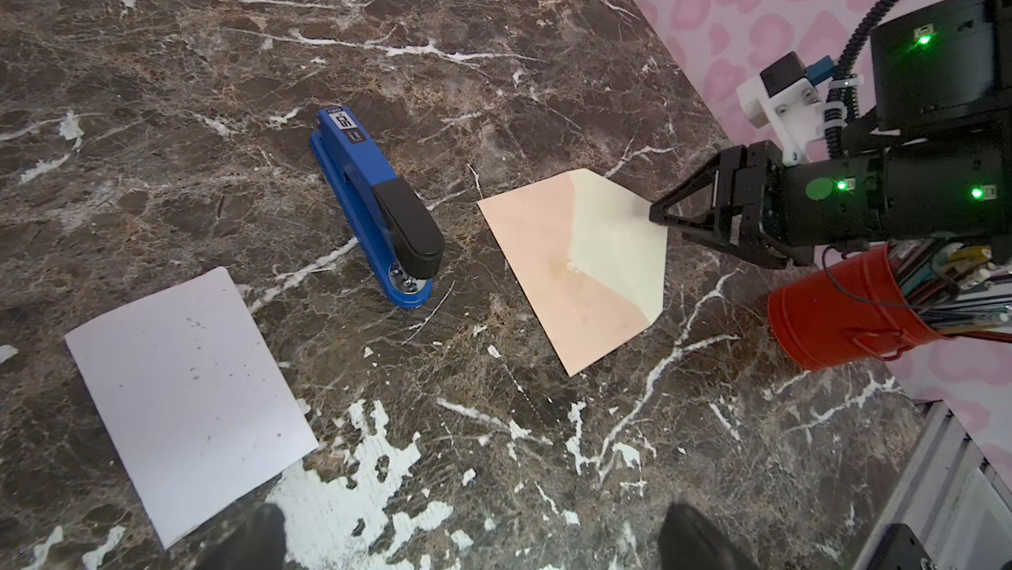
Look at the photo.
Prompt: After a quarter turn to the left, which edge would the letter at (188,388) be closer to, the bottom or top?
Response: bottom

Prompt: If this photo were turned upside down, which would then appear lower in it: the letter at (188,388) or the blue stapler at (385,213)?
Response: the blue stapler

Prompt: Looking through the back of a transparency of this image, is the blue stapler at (385,213) on the right or left of the letter at (188,388)?
Response: left

Prompt: In top-left-origin pixel coordinates, would checking whether the y of the letter at (188,388) is below the y of the blue stapler at (385,213) numerically return true?
Response: no

